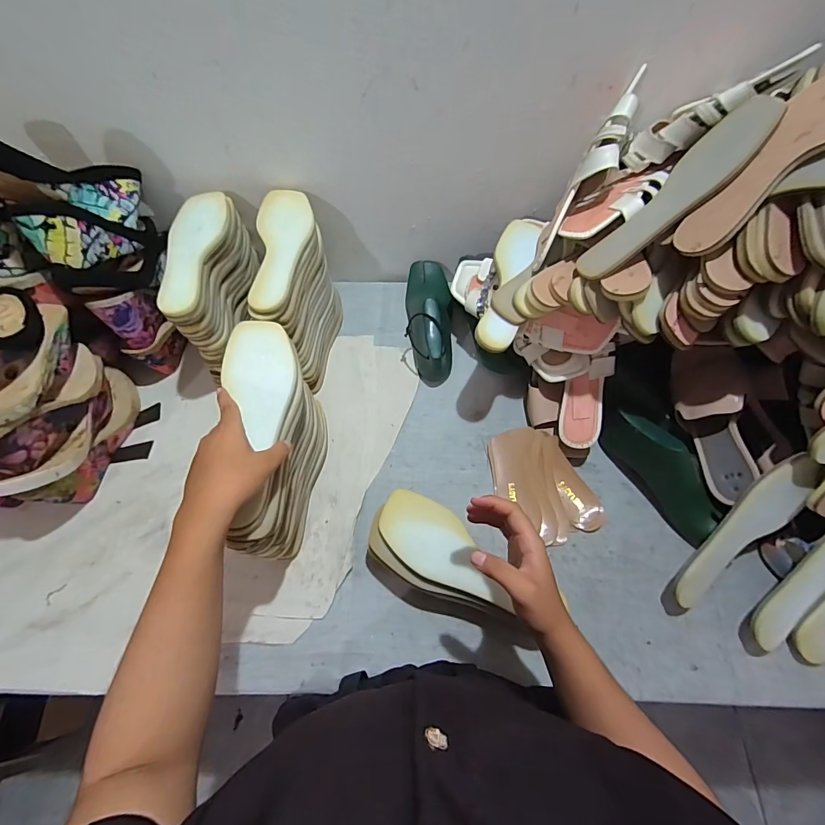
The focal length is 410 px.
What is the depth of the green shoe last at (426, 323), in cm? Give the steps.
Endpoints: (429, 261), (428, 385)
Actual span ≈ 22.3 cm
Span in pixels = √((429 - 428)² + (385 - 261)²) = 124 px
Distance = focal length · actual span / span in pixels = 410 · 22.3 / 124 = 73.7 cm
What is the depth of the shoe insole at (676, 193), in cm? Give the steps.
Endpoints: (591, 280), (776, 97)
Actual span ≈ 29.3 cm
Span in pixels = √((776 - 591)² + (280 - 97)²) = 260 px
Distance = focal length · actual span / span in pixels = 410 · 29.3 / 260 = 46.2 cm
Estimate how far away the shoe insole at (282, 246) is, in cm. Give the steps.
Endpoints: (284, 190), (270, 318)
Actual span ≈ 18.7 cm
Span in pixels = √((284 - 270)² + (318 - 190)²) = 129 px
Distance = focal length · actual span / span in pixels = 410 · 18.7 / 129 = 59.4 cm
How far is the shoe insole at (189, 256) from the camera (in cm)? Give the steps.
Endpoints: (218, 191), (168, 319)
Actual span ≈ 20.0 cm
Span in pixels = √((218 - 168)² + (319 - 191)²) = 137 px
Distance = focal length · actual span / span in pixels = 410 · 20.0 / 137 = 59.9 cm
